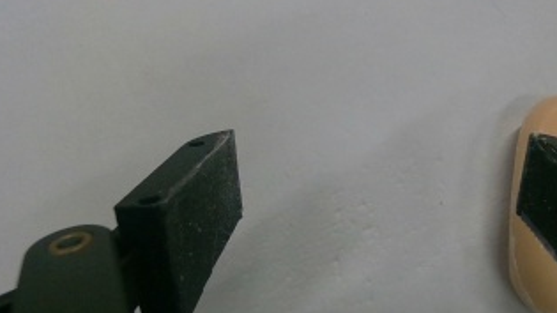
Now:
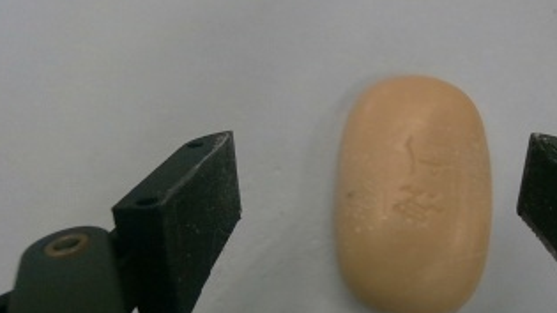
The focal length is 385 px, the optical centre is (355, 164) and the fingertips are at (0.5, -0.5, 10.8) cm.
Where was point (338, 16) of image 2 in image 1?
[498, 37]
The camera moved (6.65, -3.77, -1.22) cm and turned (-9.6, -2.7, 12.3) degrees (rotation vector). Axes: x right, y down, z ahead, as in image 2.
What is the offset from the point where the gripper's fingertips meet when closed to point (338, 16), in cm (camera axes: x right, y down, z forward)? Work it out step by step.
Same point in image 1: (498, 37)
Lens distortion: small
Without the rotation = (498, 37) rotated by (9.6, 2.7, -12.3) degrees = (491, -76)
Parallax in x = 491 - 338 = 153 px
Pixels from centre = 491 - 355 = 136 px
Depth = (focal length * move right - pixels from centre * move ahead) / parallax = (385 * 6.65 - 136 * (-1.22)) / 153 = (2560.25 - (-165.92)) / 153 = 2726.17 / 153 = 17.8 cm
Right of the camera = (x - centre x) * depth / focal length = (338 - 355) * 17.8 / 385 = -0.8 cm
Down from the camera = (y - centre y) * depth / focal length = (16 - 164) * 17.8 / 385 = -6.8 cm
Offset = (right, down, depth) - fingertips = (-0.8, -6.8, 17.8) - (0.5, -0.5, 10.8) = (-1.3, -6.3, 7.0) cm
If I closed now, would that point be between the fingertips? no
